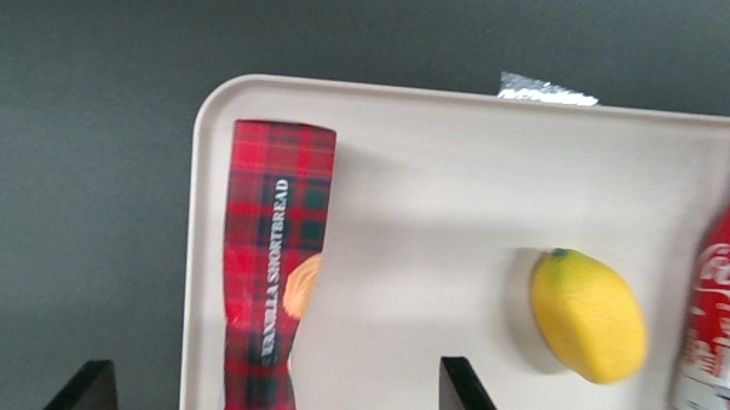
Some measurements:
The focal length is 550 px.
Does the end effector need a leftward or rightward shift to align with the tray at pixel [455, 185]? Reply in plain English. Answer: With the gripper as reference, the tray at pixel [455, 185] sits to the right.
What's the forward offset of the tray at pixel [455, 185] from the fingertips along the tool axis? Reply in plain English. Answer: Depth-wise, along the approach, the tray at pixel [455, 185] lies in front of the fingers by 0.179 m.
